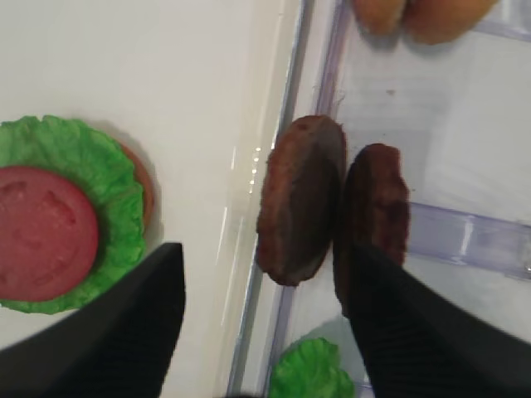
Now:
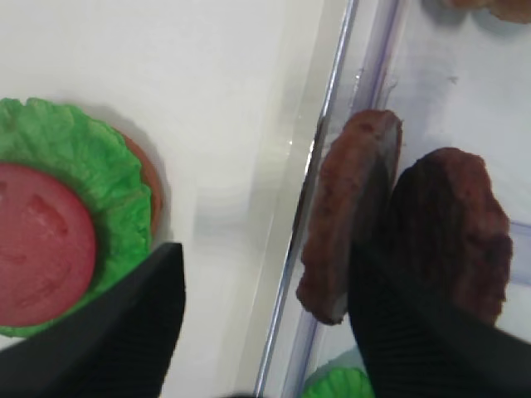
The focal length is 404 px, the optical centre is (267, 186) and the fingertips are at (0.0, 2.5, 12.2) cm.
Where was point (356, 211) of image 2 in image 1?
[294, 189]
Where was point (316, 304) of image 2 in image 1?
[269, 266]
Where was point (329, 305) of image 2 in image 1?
[278, 264]
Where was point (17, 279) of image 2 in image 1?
[34, 261]
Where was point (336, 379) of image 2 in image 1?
[306, 350]
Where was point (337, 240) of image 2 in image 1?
[279, 210]
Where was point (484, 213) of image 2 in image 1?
[388, 186]
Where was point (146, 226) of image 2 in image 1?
[139, 216]
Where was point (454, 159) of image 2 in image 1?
[375, 150]
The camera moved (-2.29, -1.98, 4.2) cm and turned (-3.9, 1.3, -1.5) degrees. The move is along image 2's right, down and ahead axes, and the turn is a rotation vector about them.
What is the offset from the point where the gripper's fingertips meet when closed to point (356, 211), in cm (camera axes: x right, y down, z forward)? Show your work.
Same point in image 1: (294, 189)
Lens distortion: small
Corrected for the turn = (294, 189) rotated by (3.9, -1.3, 1.5) degrees = (285, 162)
Shift in x = 285 - 356 = -71 px
Pixels from centre = 285 - 267 = 18 px
Depth = (focal length × move right - pixels from centre × move ahead) / shift = (404 × (-2.29) - 18 × 4.2) / (-71) = (-925.16 - 75.6) / (-71) = -1000.76 / (-71) = 14.1 cm
Right of the camera = (x - centre x) × depth / focal length = (356 - 267) × 14.1 / 404 = 3.1 cm
Down from the camera = (y - centre y) × depth / focal length = (211 - 186) × 14.1 / 404 = 0.9 cm
Offset = (right, down, depth) - fingertips = (3.1, 0.9, 14.1) - (0.0, 2.5, 12.2) = (3.1, -1.6, 1.9) cm
Between the fingers? no
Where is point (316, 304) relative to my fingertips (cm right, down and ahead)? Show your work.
Same point in image 1: (269, 266)
Lens distortion: small
Corrected for the turn = (269, 266) rotated by (3.9, -1.3, 1.5) degrees = (258, 238)
Shift in y = 238 - 304 = -66 px
Pixels from centre = 238 - 186 = 52 px
Depth = (focal length × move down - pixels from centre × move ahead) / shift = (404 × (-1.98) - 52 × 4.2) / (-66) = (-799.92 - 218.4) / (-66) = -1018.32 / (-66) = 15.4 cm
Right of the camera = (x - centre x) × depth / focal length = (316 - 267) × 15.4 / 404 = 1.9 cm
Down from the camera = (y - centre y) × depth / focal length = (304 - 186) × 15.4 / 404 = 4.5 cm
Offset = (right, down, depth) - fingertips = (1.9, 4.5, 15.4) - (0.0, 2.5, 12.2) = (1.9, 2.0, 3.2) cm
Between the fingers? no
